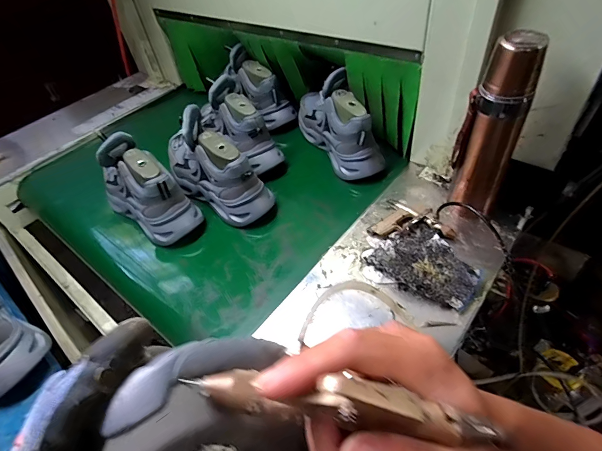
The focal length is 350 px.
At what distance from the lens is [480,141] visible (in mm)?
512

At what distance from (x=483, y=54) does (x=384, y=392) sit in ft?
1.75

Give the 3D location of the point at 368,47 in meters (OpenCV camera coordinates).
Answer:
(0.125, -0.330, 0.653)

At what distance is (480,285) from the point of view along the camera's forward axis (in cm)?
50.8

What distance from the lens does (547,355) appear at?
87.1 centimetres

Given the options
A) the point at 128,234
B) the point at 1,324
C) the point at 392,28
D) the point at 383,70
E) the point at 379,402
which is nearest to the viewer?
the point at 379,402

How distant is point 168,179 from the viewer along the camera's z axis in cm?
61.9

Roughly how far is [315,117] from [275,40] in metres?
0.19

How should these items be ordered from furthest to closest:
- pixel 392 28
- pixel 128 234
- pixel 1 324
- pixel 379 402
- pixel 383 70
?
pixel 128 234, pixel 383 70, pixel 392 28, pixel 1 324, pixel 379 402

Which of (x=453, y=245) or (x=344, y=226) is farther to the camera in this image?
(x=344, y=226)

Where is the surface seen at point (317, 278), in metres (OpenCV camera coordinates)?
(0.027, 0.085, 0.558)

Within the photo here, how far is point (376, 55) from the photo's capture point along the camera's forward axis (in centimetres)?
65.4

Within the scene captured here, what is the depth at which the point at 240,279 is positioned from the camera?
603mm

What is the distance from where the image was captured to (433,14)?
0.54m

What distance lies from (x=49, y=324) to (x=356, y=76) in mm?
760

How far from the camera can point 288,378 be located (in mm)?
138

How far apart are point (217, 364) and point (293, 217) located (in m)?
0.53

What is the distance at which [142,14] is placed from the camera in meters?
1.03

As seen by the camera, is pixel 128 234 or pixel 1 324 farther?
pixel 128 234

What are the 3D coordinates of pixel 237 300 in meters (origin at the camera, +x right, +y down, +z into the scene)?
(-0.104, 0.122, 0.569)

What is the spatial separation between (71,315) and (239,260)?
451mm

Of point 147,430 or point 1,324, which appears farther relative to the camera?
point 1,324

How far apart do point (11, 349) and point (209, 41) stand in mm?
829
